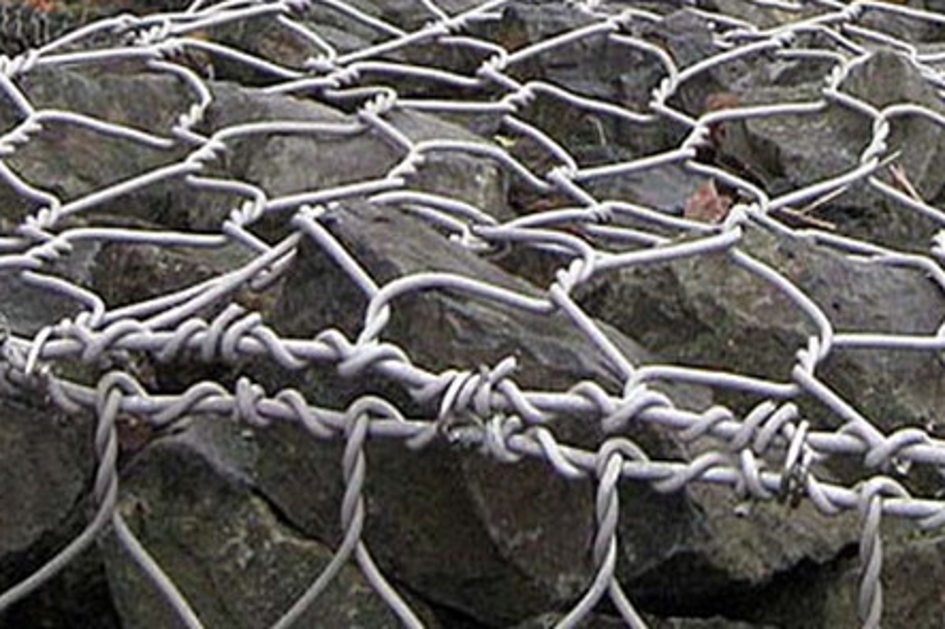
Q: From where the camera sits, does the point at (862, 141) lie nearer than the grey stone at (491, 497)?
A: No.
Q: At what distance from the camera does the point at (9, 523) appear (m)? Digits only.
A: 1.203
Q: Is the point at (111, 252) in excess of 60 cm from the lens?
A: Yes.
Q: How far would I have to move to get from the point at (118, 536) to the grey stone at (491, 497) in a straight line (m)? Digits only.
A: 0.123
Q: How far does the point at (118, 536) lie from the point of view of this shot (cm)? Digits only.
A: 119.8
